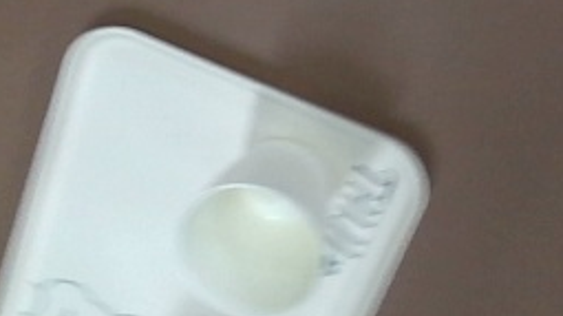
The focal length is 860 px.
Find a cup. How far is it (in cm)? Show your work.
Location: (250, 244)
Opposite edges: (186, 222), (320, 234)
Size in the image = √((320 − 186)² + (234 − 222)²) = 135 px
Real size ≈ 7.1 cm
Distance = focal length × real size / size in the image = 860 × 7.1 / 135 = 45.2 cm
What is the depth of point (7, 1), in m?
0.502
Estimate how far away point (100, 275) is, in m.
0.546
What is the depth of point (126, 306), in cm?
55.0
